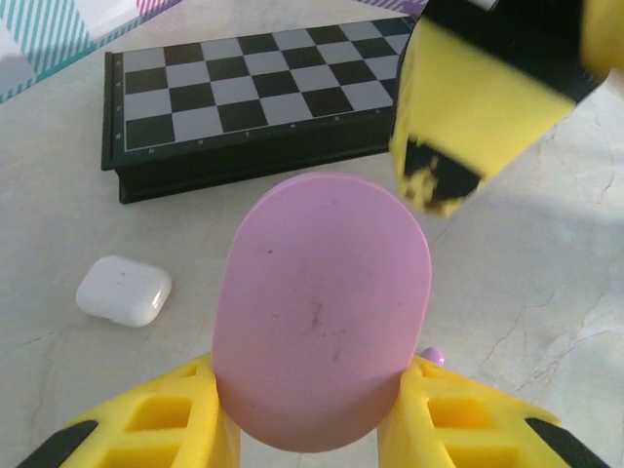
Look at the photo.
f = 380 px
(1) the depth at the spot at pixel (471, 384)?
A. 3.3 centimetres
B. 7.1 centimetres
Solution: B
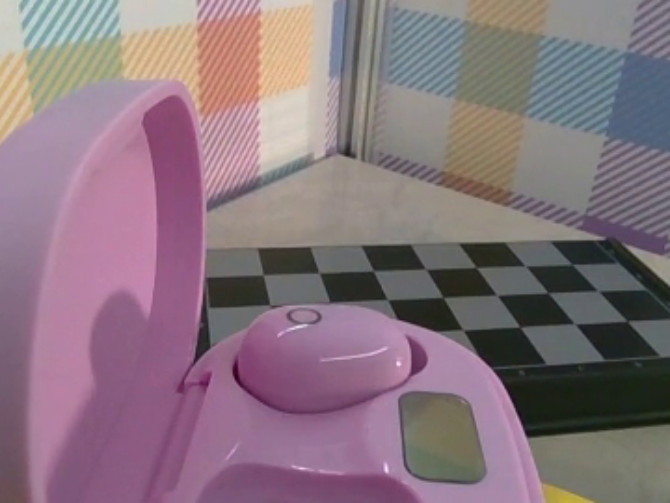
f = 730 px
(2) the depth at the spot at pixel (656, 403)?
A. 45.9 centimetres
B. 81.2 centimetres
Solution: A
